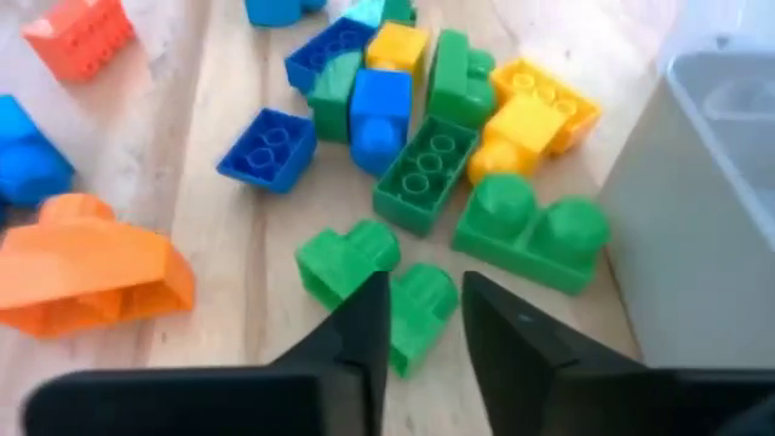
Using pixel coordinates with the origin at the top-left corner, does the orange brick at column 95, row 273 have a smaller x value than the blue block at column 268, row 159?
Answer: yes
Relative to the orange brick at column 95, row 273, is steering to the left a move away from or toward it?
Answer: toward
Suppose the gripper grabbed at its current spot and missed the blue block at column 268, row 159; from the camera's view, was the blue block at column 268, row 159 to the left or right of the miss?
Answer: left
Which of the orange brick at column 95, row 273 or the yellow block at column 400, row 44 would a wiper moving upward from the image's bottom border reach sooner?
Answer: the orange brick
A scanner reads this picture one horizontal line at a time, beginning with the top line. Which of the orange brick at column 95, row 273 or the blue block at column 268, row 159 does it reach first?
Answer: the blue block
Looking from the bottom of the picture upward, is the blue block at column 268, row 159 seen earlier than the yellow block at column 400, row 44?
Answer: yes
